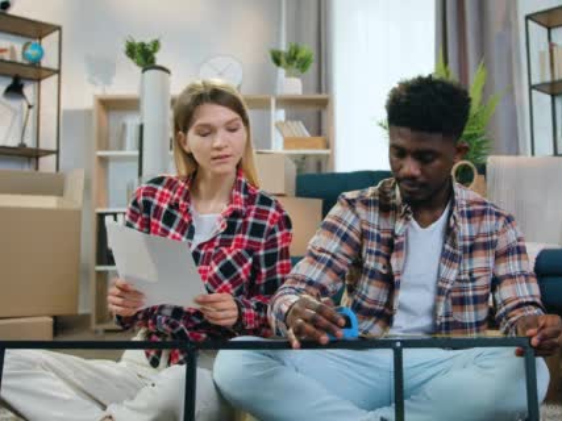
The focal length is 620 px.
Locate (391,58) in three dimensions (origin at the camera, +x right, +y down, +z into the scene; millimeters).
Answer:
(708, -974, 3957)

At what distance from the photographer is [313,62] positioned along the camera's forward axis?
4.17 metres

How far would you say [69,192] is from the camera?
2.63 metres

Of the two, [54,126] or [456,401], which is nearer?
[456,401]

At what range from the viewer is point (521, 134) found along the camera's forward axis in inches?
134

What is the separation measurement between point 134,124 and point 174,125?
8.50 ft

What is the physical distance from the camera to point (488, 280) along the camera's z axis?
1082 mm

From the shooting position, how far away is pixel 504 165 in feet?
8.37

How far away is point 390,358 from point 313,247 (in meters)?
0.23

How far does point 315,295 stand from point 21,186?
1795mm

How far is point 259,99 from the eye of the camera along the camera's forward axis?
3881 millimetres

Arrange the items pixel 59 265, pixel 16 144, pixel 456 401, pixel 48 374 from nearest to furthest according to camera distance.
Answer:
1. pixel 456 401
2. pixel 48 374
3. pixel 59 265
4. pixel 16 144

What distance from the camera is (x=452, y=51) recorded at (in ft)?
11.6

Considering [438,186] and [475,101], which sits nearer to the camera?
[438,186]

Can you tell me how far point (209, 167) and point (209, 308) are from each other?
12.9 inches

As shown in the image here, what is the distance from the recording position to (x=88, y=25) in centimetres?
399

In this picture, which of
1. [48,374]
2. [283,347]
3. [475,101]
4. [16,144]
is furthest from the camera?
[16,144]

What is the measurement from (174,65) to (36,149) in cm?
106

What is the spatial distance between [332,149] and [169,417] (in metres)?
2.87

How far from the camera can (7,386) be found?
3.53 feet

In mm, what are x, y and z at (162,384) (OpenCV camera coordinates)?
(-193, 285, 1036)

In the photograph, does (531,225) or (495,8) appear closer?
(531,225)

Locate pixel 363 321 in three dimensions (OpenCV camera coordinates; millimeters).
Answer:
(149, 199, 1109)
